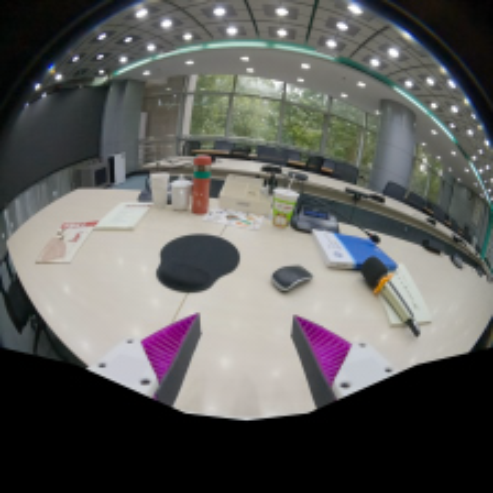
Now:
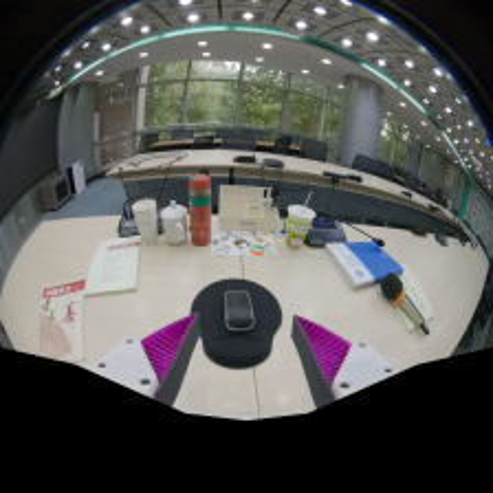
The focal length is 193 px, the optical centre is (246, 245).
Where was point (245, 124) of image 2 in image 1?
[286, 144]
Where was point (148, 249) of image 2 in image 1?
[156, 211]
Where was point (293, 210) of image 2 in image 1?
[279, 190]
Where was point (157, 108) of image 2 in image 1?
[205, 119]
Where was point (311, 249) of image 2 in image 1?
[296, 232]
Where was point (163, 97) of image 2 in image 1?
[212, 109]
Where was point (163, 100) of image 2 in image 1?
[212, 111]
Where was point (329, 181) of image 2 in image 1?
[350, 198]
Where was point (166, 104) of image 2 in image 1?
[214, 116]
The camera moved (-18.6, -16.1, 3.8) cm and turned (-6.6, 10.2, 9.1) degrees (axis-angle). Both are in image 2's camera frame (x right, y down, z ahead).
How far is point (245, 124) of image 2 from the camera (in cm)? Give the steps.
Match in image 1: (286, 144)
Lens distortion: too large to triangulate
Depth ≈ 436.4 cm
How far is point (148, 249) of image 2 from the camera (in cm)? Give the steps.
Match in image 1: (156, 211)
Lens distortion: too large to triangulate
Depth ≈ 57.6 cm
